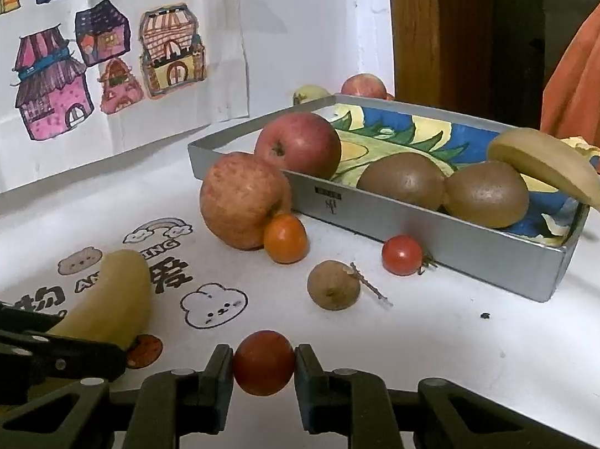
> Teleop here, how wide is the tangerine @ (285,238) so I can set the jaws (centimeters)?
Around 2.9 cm
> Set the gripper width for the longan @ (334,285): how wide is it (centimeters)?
Around 3.0 cm
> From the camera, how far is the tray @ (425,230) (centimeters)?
Around 24.2 cm
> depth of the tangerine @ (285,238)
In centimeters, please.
Around 26.4 cm
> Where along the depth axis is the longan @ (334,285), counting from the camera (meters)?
Around 0.220 m
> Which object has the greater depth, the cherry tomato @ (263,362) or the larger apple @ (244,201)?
The larger apple
